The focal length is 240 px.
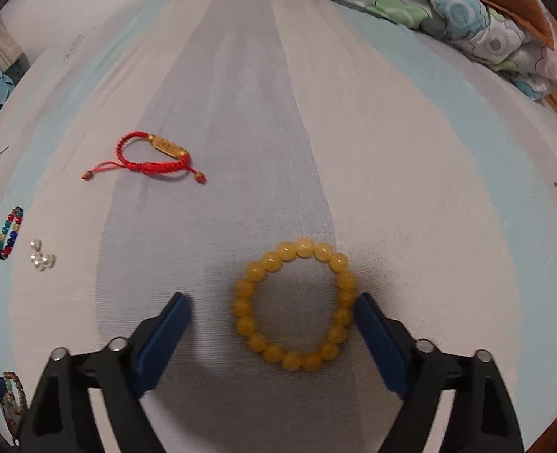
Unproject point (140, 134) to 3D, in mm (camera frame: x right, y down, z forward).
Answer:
(-110, -75, 156)

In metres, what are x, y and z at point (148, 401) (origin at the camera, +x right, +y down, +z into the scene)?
(-0.071, 0.094, 0.087)

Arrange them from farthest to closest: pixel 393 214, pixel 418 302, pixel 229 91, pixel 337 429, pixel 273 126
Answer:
1. pixel 229 91
2. pixel 273 126
3. pixel 393 214
4. pixel 418 302
5. pixel 337 429

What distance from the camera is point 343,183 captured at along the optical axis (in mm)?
138

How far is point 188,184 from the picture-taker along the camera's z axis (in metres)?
0.14

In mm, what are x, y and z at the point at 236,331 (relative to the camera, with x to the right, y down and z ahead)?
(-20, 51, 105)

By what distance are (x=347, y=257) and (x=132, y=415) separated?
0.375 ft

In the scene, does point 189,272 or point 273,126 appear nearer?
point 189,272

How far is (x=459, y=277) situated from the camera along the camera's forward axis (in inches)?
4.30

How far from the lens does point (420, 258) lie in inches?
4.57

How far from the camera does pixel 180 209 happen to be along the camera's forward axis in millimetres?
133

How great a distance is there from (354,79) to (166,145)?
0.18m

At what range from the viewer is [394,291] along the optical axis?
0.11 meters

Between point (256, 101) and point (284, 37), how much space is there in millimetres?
170

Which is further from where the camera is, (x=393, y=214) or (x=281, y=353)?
(x=393, y=214)

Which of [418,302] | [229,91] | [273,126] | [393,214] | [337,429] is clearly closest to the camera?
[337,429]

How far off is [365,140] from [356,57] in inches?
6.17

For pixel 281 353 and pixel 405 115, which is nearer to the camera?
pixel 281 353

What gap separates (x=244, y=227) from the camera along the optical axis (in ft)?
0.42

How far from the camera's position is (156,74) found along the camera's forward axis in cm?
21.8

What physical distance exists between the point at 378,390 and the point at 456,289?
0.240ft

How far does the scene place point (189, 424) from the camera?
0.276 feet

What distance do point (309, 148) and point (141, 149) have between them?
12.9cm
